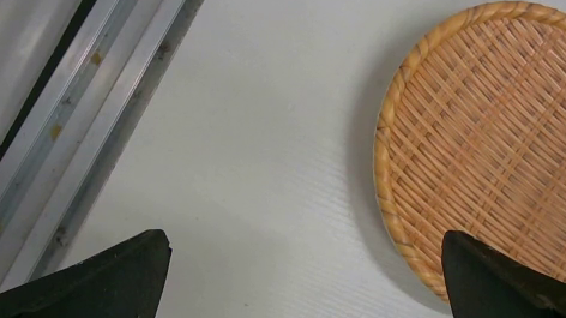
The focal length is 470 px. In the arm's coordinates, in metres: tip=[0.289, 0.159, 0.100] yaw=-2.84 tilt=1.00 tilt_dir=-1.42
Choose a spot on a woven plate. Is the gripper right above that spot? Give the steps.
Woven plate: at (516, 135)
Where the gripper would land: (277, 238)
Gap right in the image ≈ 0.131 m
Gap up in the image ≈ 0.057 m
Image right, in the arm's axes = (cos(yaw), sin(yaw)) = (cos(-2.84), sin(-2.84)) = (-0.955, -0.297)
Image up, in the arm's axes = (-sin(yaw), cos(yaw)) = (0.297, -0.955)
Move = gap right * image right + gap up * image up = 0.131 * (-0.955, -0.297) + 0.057 * (0.297, -0.955) = (-0.108, -0.093) m
Target = tip + move = (0.289, 0.159) + (-0.108, -0.093) = (0.181, 0.066) m
Length of the move = sqrt((-0.108)^2 + (-0.093)^2) = 0.143 m
Lined up (within 0.02 m)? 0.143 >= 0.02, so no
